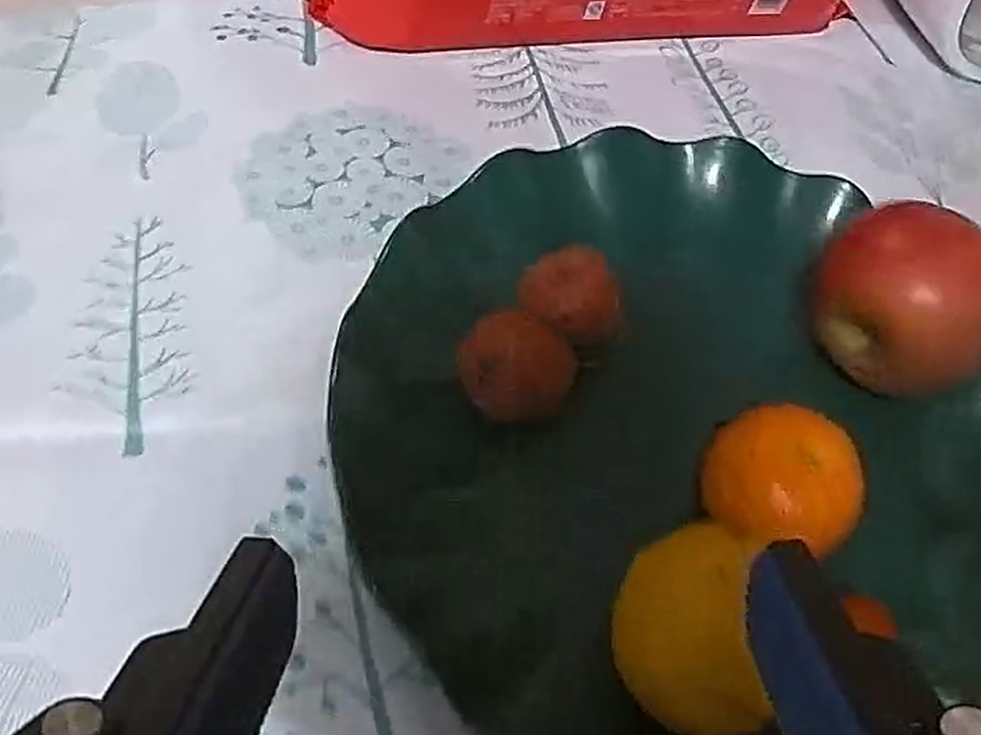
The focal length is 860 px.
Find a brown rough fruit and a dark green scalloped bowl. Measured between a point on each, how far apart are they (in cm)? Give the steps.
Brown rough fruit: at (512, 366), depth ≈ 23.9 cm
Dark green scalloped bowl: at (496, 541), depth ≈ 22.8 cm
Difference across the image ≈ 4.7 cm
Depth difference = 23.9 - 22.8 = 1.1 cm
Distance = √(difference across the image² + depth difference²) = √(4.7² + 1.1²) = 4.8 cm
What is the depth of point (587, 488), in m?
0.244
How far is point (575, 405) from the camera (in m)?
0.260
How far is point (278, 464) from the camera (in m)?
0.240
